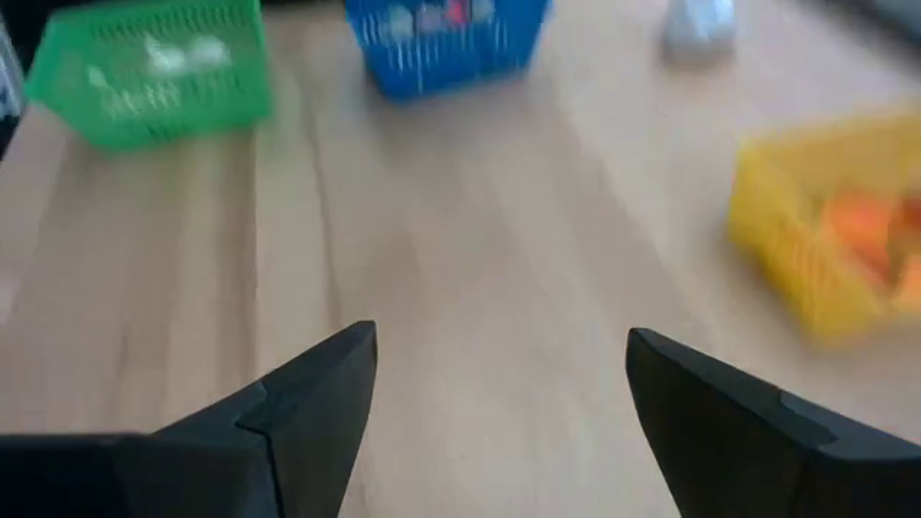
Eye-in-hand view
Sliding the green tray seen at 130,105 straight sideways out of the frame, which way is the longer trip, right or left?
Answer:
right
With 12 o'clock as straight ahead, which is closer to the direction of the green tray seen at 130,105 for a viewer at the camera looking where it looks: 3 o'clock or 9 o'clock?
Answer:
9 o'clock
